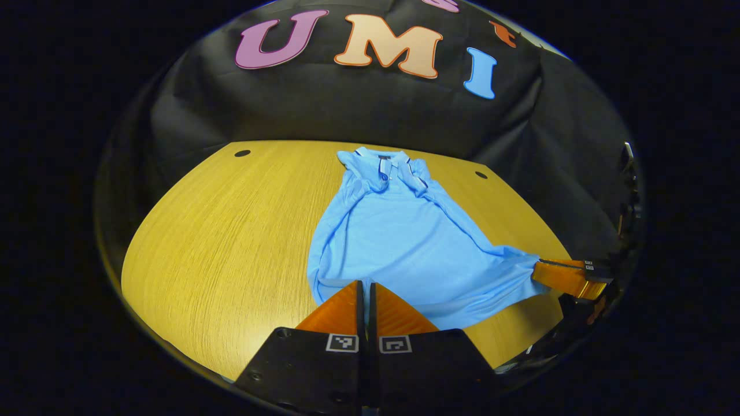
**Question:** Is the distance from the camera to point (346, 321) smaller than the distance from the camera to point (309, 286)?
**Answer:** yes

**Question:** Is the distance from the camera to point (247, 203) smaller than the distance from the camera to point (429, 283)?
**Answer:** no

**Question:** Is the distance from the camera to point (358, 103) smaller than the distance from the camera to point (317, 279)?
**Answer:** no

**Question:** In this photo, does point (497, 158) lie less than 60 cm from the point the shot was taken from?
**Answer:** no

**Question:** I want to know how far point (497, 158) is from point (429, 283). A rough figure will do.
**Answer:** 83 cm

**Question:** Point (346, 321) and point (247, 203): distance? A rough figure will do.
**Answer:** 31 cm

